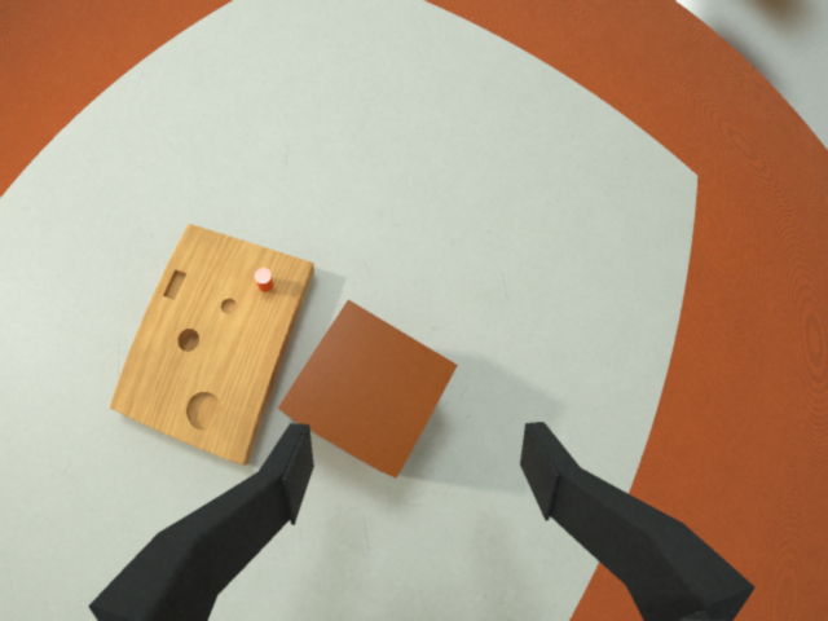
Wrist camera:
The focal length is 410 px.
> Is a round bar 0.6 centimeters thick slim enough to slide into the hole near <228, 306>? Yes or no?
Yes.
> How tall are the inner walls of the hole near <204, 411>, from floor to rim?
0.4 centimeters.
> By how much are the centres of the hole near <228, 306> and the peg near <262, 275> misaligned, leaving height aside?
2.5 centimeters.
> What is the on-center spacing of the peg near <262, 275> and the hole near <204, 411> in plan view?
8.0 centimeters.
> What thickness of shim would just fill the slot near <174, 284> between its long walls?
0.9 centimeters.
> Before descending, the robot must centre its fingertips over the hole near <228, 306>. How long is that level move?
11.7 centimeters.
